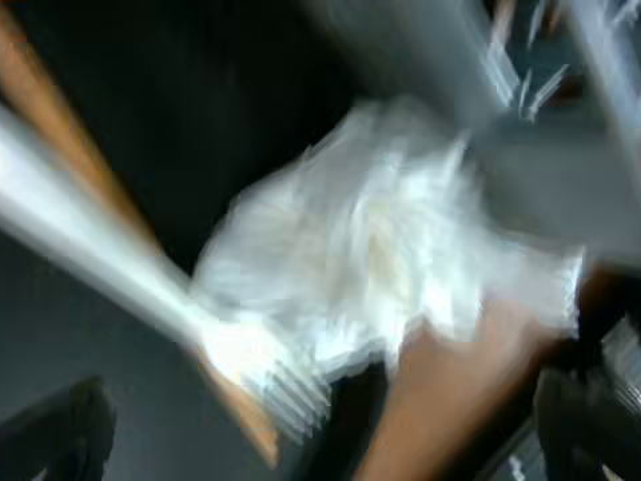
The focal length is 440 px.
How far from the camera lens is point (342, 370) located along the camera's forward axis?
0.20 meters

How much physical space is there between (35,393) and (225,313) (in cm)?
7.8

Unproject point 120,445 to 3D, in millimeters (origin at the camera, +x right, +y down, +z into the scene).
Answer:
(-83, 86, 181)

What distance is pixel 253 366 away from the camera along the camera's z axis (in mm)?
172

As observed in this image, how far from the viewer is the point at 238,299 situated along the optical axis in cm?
16.5

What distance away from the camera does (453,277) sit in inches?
6.13

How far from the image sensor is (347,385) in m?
0.21

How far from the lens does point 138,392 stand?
177 millimetres

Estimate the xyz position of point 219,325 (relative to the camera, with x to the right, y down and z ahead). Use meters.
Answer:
(-0.039, 0.033, 0.167)

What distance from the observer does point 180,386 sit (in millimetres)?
183

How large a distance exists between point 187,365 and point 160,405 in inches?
0.81

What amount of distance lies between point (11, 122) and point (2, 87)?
0.01m

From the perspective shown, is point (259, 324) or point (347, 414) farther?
point (347, 414)

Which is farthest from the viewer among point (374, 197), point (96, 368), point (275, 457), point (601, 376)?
point (601, 376)

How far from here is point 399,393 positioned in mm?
229

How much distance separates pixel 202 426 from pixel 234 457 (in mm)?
24

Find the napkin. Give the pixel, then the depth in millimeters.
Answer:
(366,254), 150 millimeters

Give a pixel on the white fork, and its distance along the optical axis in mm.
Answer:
(60, 227), 153 mm

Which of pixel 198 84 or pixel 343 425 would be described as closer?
pixel 198 84
